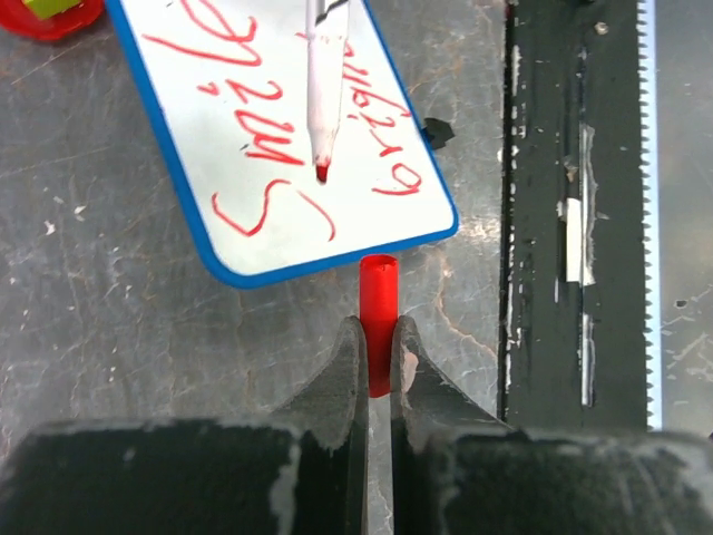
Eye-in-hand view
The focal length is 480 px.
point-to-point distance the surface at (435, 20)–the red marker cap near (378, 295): 36 cm
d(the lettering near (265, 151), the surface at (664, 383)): 35 cm
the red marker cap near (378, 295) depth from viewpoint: 13 cm
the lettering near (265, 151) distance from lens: 26 cm
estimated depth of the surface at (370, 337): 12 cm
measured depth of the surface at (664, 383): 37 cm
